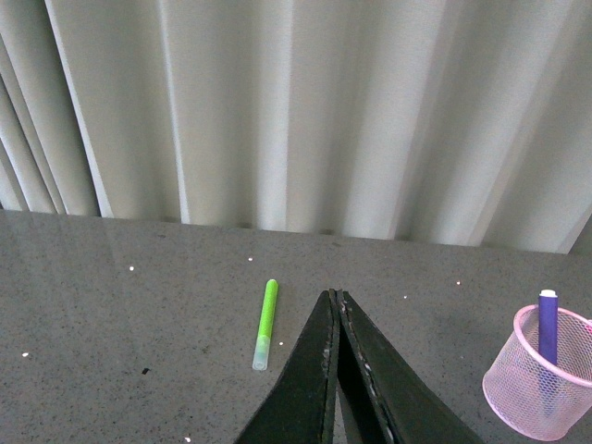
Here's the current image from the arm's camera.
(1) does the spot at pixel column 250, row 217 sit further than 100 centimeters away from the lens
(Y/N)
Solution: N
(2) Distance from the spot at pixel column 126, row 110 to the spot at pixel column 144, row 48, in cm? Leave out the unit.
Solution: 9.3
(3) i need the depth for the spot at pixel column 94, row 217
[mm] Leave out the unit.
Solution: 620
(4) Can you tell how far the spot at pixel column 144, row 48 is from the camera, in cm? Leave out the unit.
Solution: 49.4
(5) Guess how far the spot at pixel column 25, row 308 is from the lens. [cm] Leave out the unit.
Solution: 44.3
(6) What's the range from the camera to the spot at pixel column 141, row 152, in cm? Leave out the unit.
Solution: 58.3
